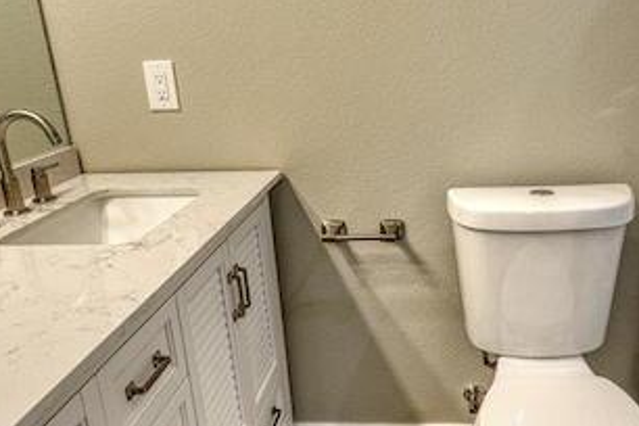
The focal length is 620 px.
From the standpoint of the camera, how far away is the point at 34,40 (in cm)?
168

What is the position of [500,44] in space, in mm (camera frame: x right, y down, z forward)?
(439, -403, 1454)

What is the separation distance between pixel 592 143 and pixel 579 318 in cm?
44

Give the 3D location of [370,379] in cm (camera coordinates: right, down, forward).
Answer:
(16, 49, 180)

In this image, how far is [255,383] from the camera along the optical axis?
1561 millimetres

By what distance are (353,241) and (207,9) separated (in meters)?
0.68

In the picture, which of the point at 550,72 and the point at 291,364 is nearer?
the point at 550,72

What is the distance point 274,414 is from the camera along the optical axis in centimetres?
172

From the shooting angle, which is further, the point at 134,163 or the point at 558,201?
the point at 134,163

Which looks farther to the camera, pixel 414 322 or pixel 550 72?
pixel 414 322

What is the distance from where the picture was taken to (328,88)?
1576 millimetres

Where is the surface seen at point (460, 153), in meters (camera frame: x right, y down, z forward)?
(0.37, -0.15, 1.55)

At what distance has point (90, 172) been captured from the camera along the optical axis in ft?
5.88

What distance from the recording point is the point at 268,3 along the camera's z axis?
5.07 feet

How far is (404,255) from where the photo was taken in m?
1.67

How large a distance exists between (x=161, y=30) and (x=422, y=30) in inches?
25.5

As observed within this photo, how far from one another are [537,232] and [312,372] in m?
0.83

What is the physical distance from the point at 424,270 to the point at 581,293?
432mm

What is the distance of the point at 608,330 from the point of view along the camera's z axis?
1618 mm

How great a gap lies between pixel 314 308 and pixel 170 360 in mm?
717

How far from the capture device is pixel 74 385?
0.81 m
